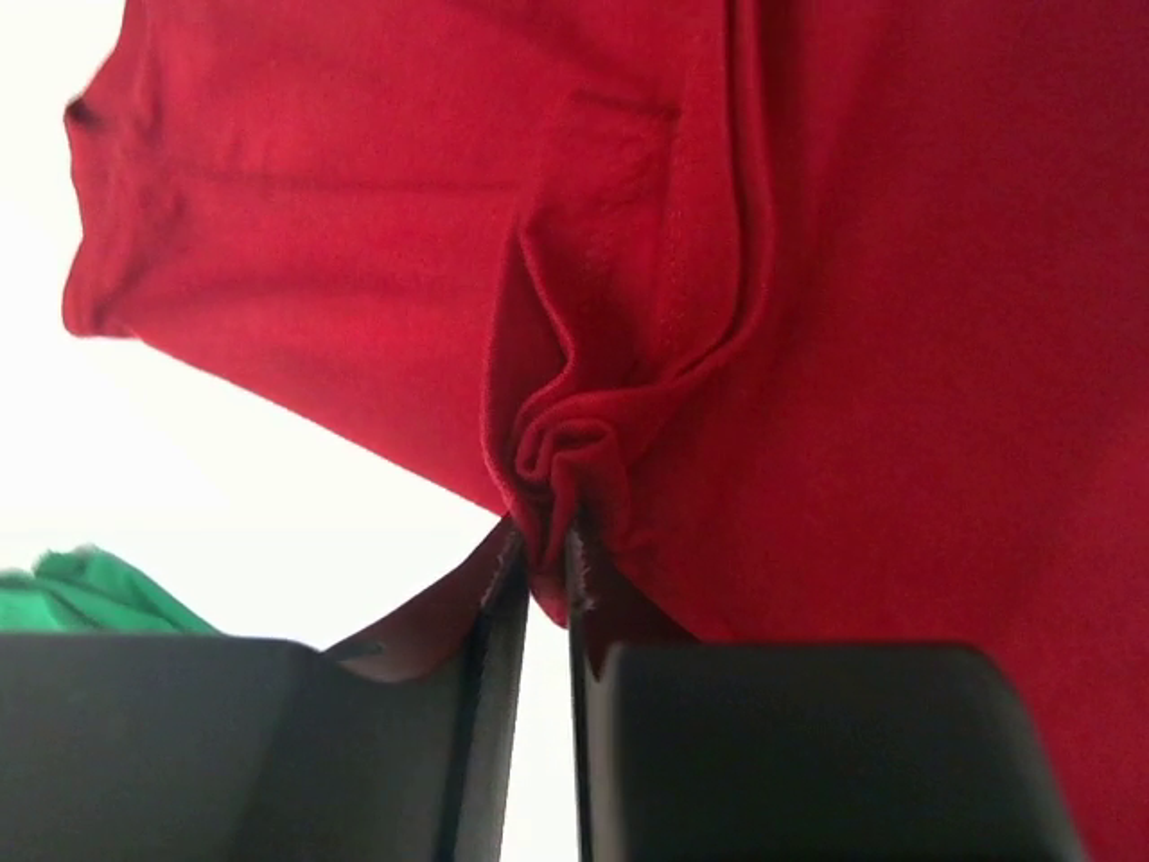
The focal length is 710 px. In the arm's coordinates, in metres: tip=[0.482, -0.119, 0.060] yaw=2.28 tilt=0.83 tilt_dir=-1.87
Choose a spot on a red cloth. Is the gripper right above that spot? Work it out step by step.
Red cloth: at (776, 282)
Where the gripper would land: (545, 516)
Gap right in the picture ≈ 0.036 m
Gap up in the picture ≈ 0.048 m
Picture right, in the arm's axes = (cos(yaw), sin(yaw)) = (cos(2.28), sin(2.28)) = (-0.651, 0.759)
Picture up, in the arm's axes = (-sin(yaw), cos(yaw)) = (-0.759, -0.651)
Move = gap right × picture right + gap up × picture up = 0.036 × (-0.651, 0.759) + 0.048 × (-0.759, -0.651) = (-0.060, -0.004) m
New position = tip + move = (0.482, -0.119) + (-0.060, -0.004) = (0.422, -0.123) m
Distance to move = √((-0.060)² + (-0.004)²) = 0.060 m
Lined up (within 0.02 m)? 0.060 ≥ 0.02, so no
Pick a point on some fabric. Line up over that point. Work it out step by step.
Fabric: at (81, 591)
Where the gripper would land: (545, 516)
Gap right in the picture ≈ -0.255 m
Gap up in the picture ≈ -0.085 m
Picture right, in the arm's axes = (cos(yaw), sin(yaw)) = (cos(2.28), sin(2.28)) = (-0.651, 0.759)
Picture up, in the arm's axes = (-sin(yaw), cos(yaw)) = (-0.759, -0.651)
Move = gap right × picture right + gap up × picture up = -0.255 × (-0.651, 0.759) + (-0.085) × (-0.759, -0.651) = (0.231, -0.138) m
New position = tip + move = (0.482, -0.119) + (0.231, -0.138) = (0.713, -0.257) m
Distance to move = √(0.231² + (-0.138)²) = 0.269 m
Lined up before the move (within 0.02 m)? 0.269 ≥ 0.02, so no
